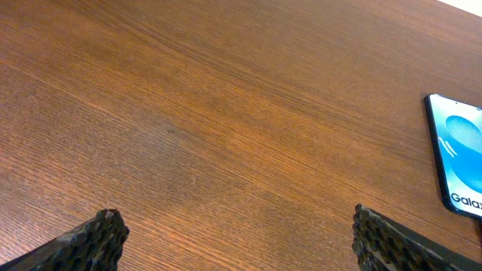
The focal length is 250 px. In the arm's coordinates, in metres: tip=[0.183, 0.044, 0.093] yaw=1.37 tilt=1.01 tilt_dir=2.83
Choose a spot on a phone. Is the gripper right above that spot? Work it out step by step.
Phone: pixel (454, 117)
Where the gripper would land: (216, 251)
Offset right in the image ~ 0.279 m
Offset up in the image ~ 0.153 m
Image right, in the arm's axes = (cos(yaw), sin(yaw)) = (cos(1.37), sin(1.37)) = (0.199, 0.980)
Image up, in the arm's axes = (-sin(yaw), cos(yaw)) = (-0.980, 0.199)
Move = offset right * image right + offset up * image up = 0.279 * (0.199, 0.980) + 0.153 * (-0.980, 0.199) = (-0.094, 0.304) m
Goal = tip + move = (0.183, 0.044) + (-0.094, 0.304) = (0.089, 0.348) m
Distance to move = sqrt((-0.094)**2 + 0.304**2) = 0.318 m
Lined up (within 0.02 m)? 0.318 >= 0.02, so no
